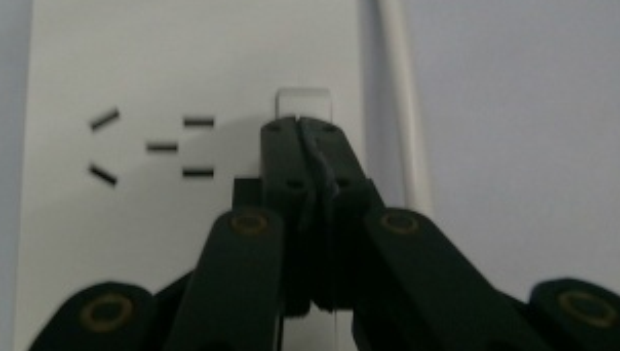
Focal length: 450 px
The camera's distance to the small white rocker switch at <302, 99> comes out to 4.5 in.
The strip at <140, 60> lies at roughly 4.2 in from the camera.
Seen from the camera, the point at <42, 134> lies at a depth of 4.0 in.
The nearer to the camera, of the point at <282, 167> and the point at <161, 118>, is the point at <282, 167>.
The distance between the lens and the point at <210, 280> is 2.4 in.
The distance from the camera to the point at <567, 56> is 6.1 in.
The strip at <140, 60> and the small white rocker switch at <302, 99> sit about 1.7 in from each other.
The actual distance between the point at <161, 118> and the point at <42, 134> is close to 1.1 in.
